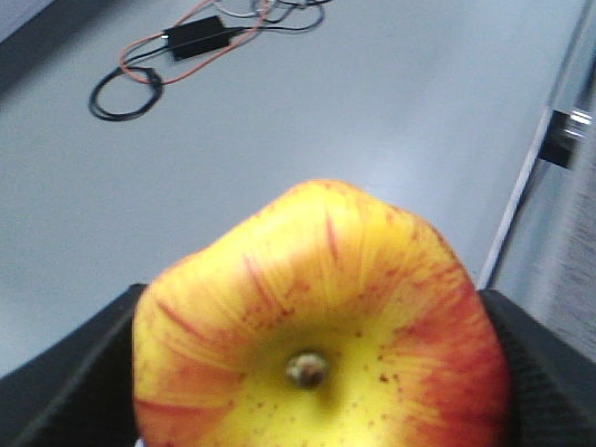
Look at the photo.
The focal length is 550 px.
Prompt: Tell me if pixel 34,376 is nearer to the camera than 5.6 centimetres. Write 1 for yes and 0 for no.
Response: 0

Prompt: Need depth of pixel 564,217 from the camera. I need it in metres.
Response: Roughly 0.331 metres from the viewpoint.

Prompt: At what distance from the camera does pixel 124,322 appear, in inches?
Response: I'd say 4.0 inches.

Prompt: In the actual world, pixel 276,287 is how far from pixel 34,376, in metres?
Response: Around 0.038 metres.

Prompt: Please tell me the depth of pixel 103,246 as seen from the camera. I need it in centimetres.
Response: 129.2 centimetres from the camera.

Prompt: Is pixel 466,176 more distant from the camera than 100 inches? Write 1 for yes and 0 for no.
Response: 0

